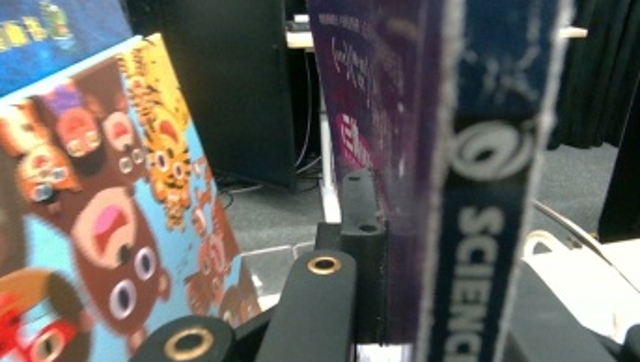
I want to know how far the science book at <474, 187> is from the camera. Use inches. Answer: approx. 1.5 inches
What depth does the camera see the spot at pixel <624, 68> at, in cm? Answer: approx. 201.4 centimetres
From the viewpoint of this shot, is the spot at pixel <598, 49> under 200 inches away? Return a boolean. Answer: true
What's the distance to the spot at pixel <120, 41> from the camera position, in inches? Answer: approx. 7.4 inches
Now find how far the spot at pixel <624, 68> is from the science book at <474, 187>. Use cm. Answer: approx. 260.8 centimetres
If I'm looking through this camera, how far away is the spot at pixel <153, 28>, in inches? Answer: approx. 66.1 inches
